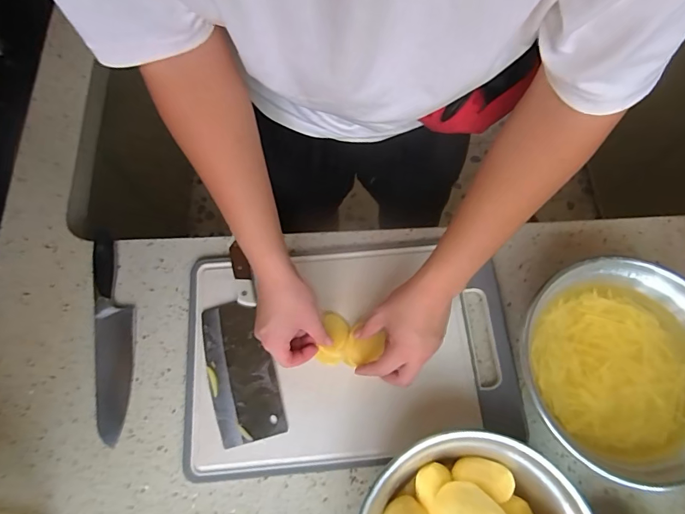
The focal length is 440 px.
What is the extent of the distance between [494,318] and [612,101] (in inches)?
12.89

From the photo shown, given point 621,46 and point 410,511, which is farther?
point 410,511

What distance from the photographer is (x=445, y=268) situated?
0.465m

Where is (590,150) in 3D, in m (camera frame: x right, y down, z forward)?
(0.221, -0.095, 0.382)

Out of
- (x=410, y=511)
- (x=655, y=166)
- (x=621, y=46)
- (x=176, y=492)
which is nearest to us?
(x=621, y=46)

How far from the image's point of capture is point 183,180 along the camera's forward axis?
59.88 inches

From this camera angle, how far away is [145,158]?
1.382 metres

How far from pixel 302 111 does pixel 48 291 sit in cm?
44.2

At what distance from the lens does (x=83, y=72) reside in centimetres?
73.3

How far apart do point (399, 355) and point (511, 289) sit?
0.223 m

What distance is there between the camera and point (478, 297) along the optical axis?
2.008ft

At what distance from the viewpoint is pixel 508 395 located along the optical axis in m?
0.561

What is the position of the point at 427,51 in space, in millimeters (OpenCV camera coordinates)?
(68, -163, 341)

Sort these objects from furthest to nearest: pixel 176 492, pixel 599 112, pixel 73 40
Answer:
1. pixel 73 40
2. pixel 176 492
3. pixel 599 112

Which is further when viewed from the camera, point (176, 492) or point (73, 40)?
point (73, 40)

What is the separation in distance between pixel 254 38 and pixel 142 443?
1.633 feet

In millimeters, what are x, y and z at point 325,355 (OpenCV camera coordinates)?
(-22, 129, 573)

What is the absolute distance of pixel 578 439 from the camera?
516 mm

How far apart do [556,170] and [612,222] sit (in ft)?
1.078

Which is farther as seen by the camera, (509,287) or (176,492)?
(509,287)

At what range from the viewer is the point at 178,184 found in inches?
59.20

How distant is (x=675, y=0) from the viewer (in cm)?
25.8

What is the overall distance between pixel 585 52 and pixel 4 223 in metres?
0.759
